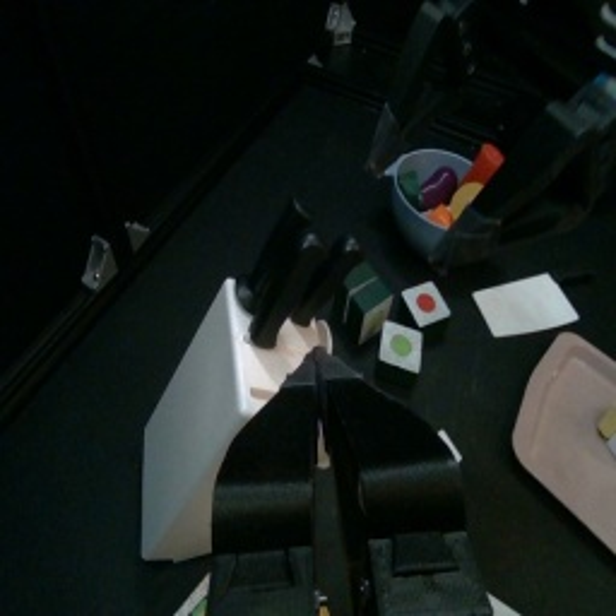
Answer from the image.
Operator: Estimate the distance between the camera and the spot at (323, 545).
Options: 13.2 centimeters | 6.4 centimeters | 26.9 centimeters | 54.9 centimeters
Robot: 26.9 centimeters
Operator: What's the z-distance of the spot at (203, 299) from the camera?
Options: 80.1 centimeters | 36.9 centimeters
Robot: 36.9 centimeters
Operator: distance from camera to the spot at (75, 552)?
Options: 44.6 centimeters | 25.3 centimeters
Robot: 25.3 centimeters
Operator: Looking at this photo, is the spot at (147, 412) or the spot at (520, 306) farther from where the picture was taken?
Options: the spot at (147, 412) | the spot at (520, 306)
Robot: the spot at (520, 306)
Operator: Say whether the spot at (25, 520) sits closer to the lens than the spot at (523, 261) does.
Options: No | Yes
Robot: Yes
Operator: Compute the norm of the vector from the spot at (323, 545) to the spot at (520, 306).
Options: 98.9 centimeters | 28.0 centimeters | 64.9 centimeters | 42.6 centimeters
Robot: 28.0 centimeters
